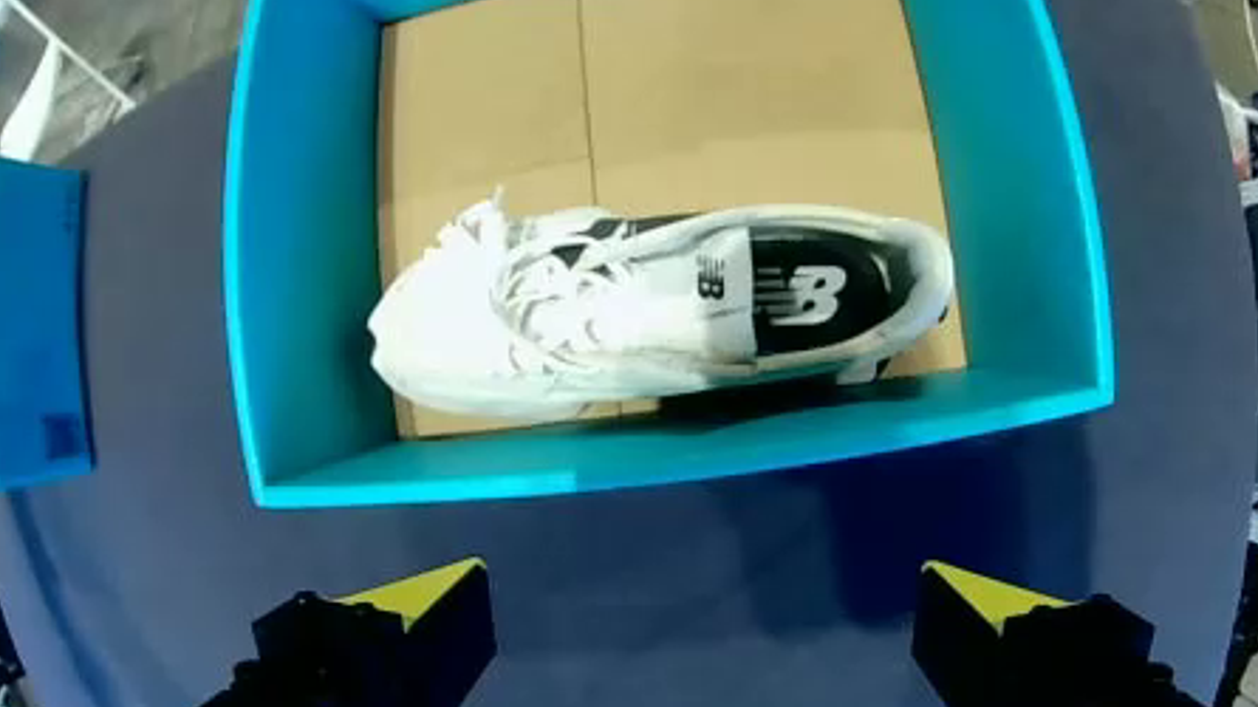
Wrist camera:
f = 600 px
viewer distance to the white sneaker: 237 mm
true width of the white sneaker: 76 mm
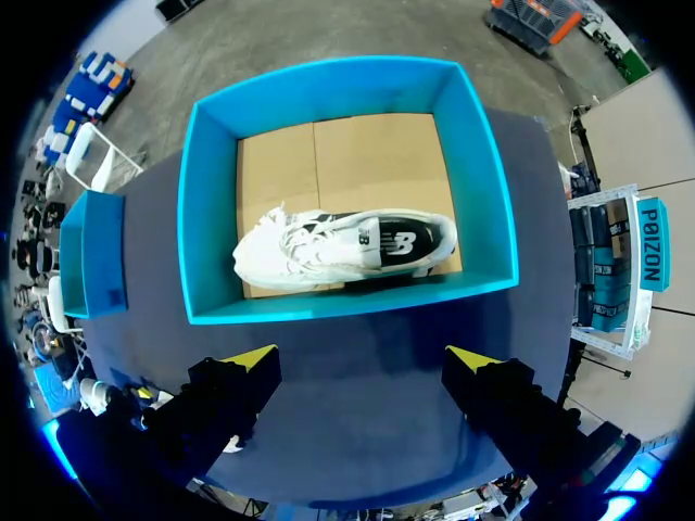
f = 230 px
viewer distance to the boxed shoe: 238 mm
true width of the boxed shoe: 76 mm
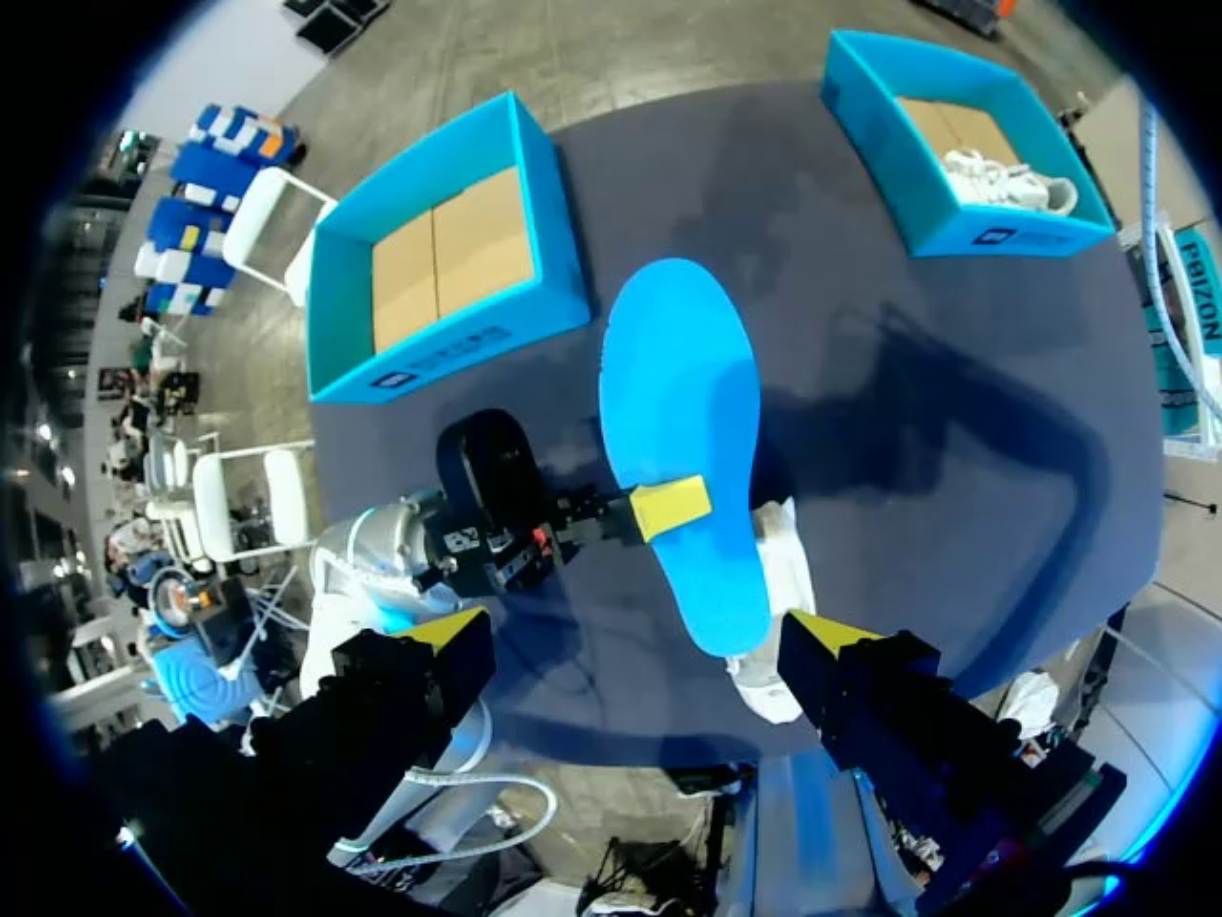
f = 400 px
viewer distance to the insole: 214 mm
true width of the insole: 80 mm
